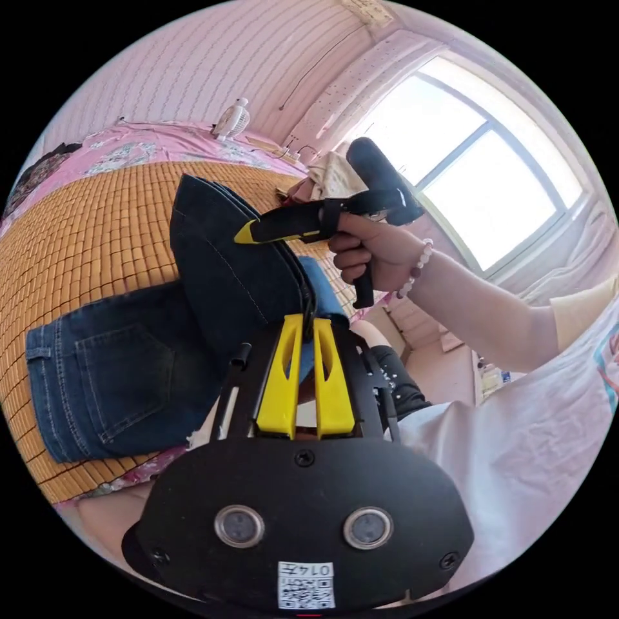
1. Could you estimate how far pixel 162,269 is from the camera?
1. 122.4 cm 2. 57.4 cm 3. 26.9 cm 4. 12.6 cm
3
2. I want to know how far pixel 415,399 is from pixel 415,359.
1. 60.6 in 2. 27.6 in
1
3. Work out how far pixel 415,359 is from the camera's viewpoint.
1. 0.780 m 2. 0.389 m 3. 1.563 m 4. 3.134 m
3
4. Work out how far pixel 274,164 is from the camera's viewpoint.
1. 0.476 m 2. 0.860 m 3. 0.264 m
2
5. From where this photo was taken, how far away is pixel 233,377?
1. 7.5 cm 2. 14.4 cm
1
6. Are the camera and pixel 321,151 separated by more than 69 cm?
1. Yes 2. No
1
